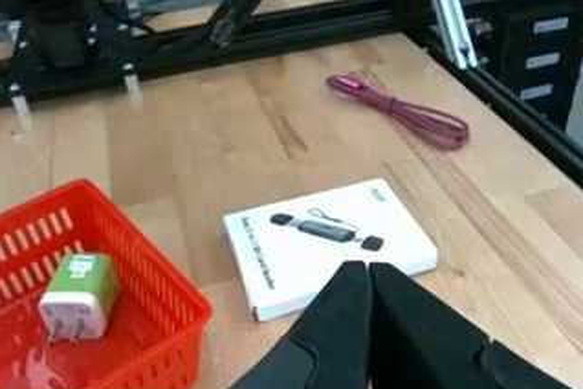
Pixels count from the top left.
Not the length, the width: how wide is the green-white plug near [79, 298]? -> approximately 0.038 metres
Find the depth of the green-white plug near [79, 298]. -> approximately 0.323 metres
